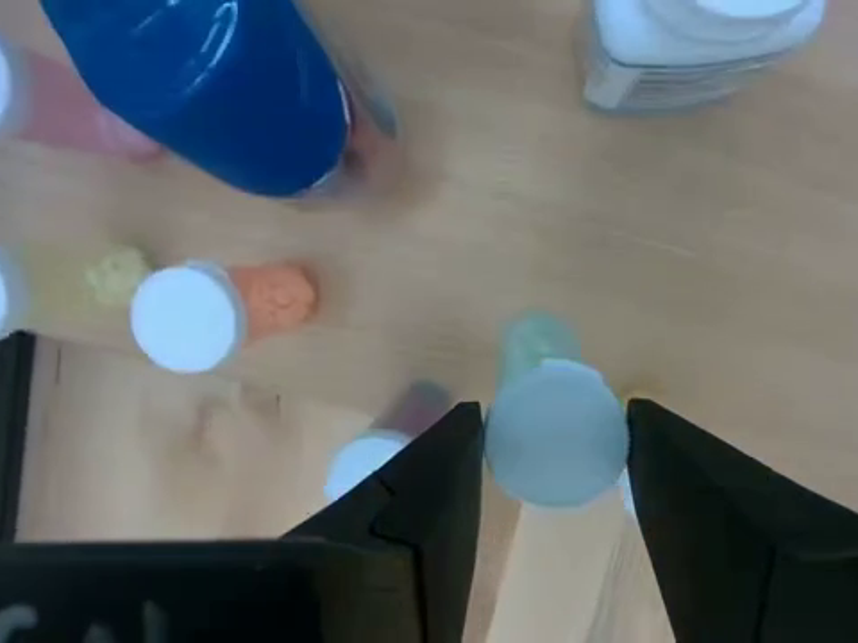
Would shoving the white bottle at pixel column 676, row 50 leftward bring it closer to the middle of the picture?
yes
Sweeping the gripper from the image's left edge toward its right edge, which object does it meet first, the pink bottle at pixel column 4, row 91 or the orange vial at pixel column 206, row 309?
the pink bottle
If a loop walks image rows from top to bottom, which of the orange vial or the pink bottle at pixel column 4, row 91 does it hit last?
the orange vial
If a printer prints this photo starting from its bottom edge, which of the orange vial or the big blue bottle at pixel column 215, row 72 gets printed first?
the orange vial
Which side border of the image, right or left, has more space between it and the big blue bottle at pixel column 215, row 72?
right
